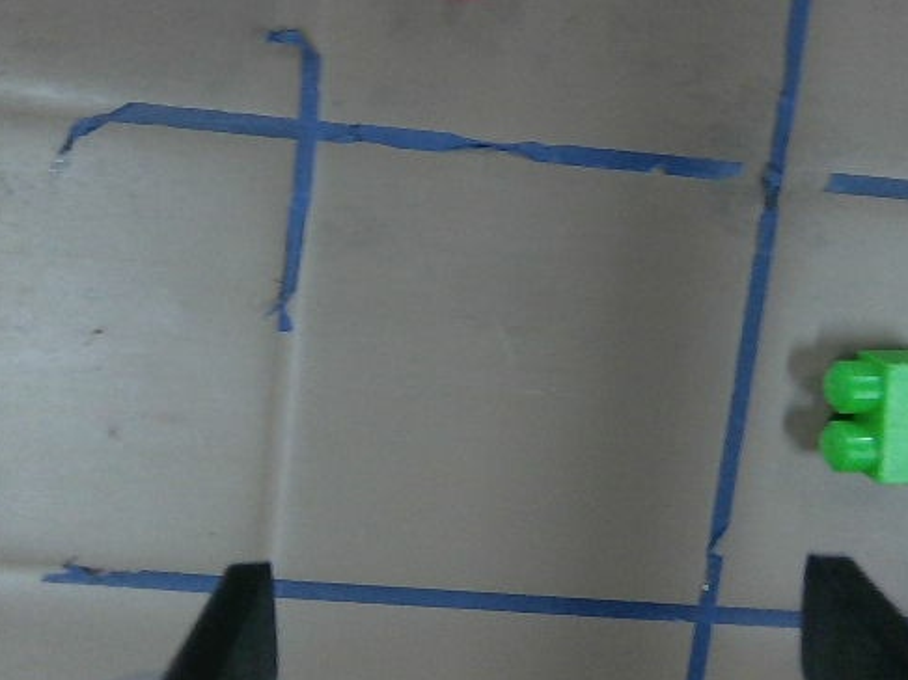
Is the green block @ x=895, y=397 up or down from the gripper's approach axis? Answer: down
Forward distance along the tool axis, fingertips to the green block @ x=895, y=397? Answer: about 26.6 centimeters
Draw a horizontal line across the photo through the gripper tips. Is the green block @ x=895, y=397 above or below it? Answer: above
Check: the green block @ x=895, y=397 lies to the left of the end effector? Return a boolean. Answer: false
